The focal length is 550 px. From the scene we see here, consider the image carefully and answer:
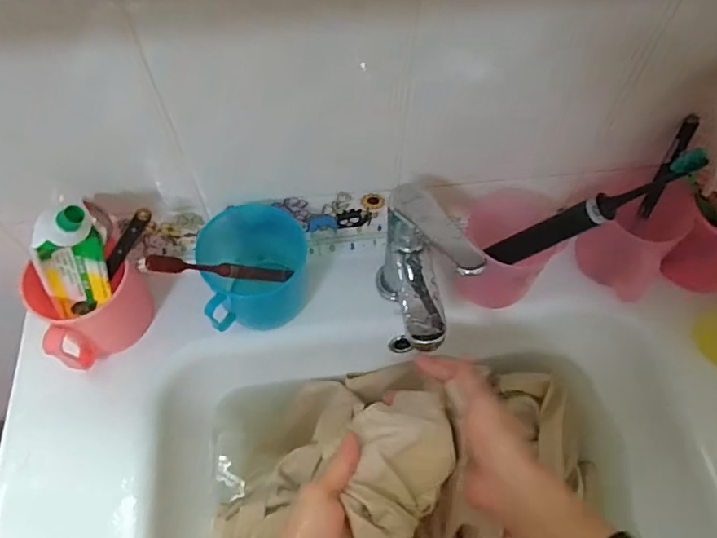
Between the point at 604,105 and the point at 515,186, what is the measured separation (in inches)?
4.63

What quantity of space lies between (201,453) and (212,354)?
0.333 feet

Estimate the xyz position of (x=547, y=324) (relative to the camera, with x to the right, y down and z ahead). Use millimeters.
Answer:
(215, 63, 621)

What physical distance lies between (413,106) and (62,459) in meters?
0.453

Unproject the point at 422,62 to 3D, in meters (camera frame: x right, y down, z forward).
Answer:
(0.050, -0.161, 0.424)

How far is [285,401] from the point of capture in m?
0.602

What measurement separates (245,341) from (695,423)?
453 millimetres

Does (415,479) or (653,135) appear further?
(653,135)

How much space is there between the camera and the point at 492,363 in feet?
1.964

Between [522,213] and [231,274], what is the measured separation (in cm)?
32.8

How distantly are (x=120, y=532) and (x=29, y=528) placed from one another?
77mm

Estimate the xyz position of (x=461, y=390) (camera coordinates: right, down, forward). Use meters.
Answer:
(0.080, 0.094, 0.425)

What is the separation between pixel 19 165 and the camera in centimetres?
50.6

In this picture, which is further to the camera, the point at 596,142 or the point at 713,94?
the point at 596,142

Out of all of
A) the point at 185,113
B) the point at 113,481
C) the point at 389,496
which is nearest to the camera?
the point at 389,496

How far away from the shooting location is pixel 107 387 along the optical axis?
53.4cm

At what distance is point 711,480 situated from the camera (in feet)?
1.636

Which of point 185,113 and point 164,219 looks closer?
point 185,113

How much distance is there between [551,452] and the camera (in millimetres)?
554

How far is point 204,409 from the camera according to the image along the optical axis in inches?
22.76

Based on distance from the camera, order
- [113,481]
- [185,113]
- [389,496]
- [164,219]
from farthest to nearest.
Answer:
[164,219], [113,481], [185,113], [389,496]

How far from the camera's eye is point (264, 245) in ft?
1.973

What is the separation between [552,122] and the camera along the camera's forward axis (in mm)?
509
